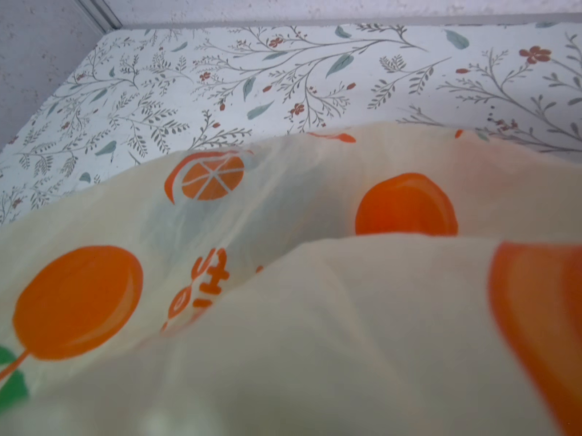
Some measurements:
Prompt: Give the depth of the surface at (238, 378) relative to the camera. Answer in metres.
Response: About 0.072 m

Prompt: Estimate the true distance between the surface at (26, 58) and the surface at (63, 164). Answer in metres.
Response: About 0.263 m

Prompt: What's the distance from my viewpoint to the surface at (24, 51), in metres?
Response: About 0.397 m

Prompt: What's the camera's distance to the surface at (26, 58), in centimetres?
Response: About 40.0 cm

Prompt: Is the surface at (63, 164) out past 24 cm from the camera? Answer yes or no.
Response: Yes

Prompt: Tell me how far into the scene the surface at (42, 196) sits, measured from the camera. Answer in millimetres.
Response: About 287 mm

